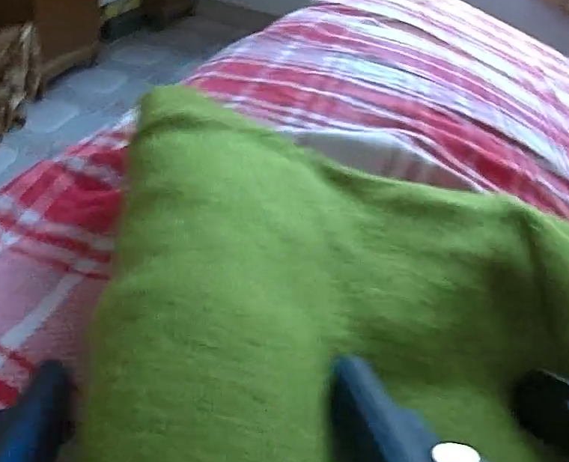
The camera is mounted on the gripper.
The depth of the surface at (418, 174) is two hundred fifty-three millimetres.
Seen from the camera, the surface at (425, 53) lies at a depth of four hundred ninety-four millimetres.
The distance separating the surface at (96, 99) and the surface at (144, 385) is roughly one thousand four hundred seventy-one millimetres.
The estimated depth of the surface at (287, 257) from the camera is one hundred twenty-three millimetres.
